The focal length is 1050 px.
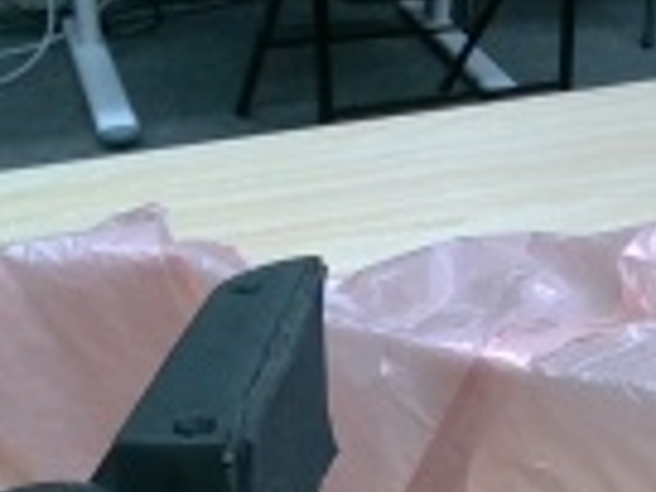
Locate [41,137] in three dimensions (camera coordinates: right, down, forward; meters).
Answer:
(-0.487, -0.186, 1.905)

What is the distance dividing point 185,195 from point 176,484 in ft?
1.555

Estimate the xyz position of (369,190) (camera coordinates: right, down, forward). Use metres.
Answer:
(0.023, -0.029, 0.551)

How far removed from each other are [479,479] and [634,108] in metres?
0.522

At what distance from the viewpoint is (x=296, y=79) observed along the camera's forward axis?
2121 mm

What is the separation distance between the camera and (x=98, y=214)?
52.5 cm

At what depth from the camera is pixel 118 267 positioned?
0.195m

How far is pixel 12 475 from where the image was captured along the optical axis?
0.666 ft

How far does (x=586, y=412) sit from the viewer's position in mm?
159

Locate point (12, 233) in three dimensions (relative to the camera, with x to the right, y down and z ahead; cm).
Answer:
(-14.3, -0.5, 50.7)

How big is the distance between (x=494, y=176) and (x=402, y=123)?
7.7 centimetres

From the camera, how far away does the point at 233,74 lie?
2155mm

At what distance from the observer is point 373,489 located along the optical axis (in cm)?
18.1

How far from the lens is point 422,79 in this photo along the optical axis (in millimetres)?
2126

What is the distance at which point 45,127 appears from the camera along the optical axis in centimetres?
192.7
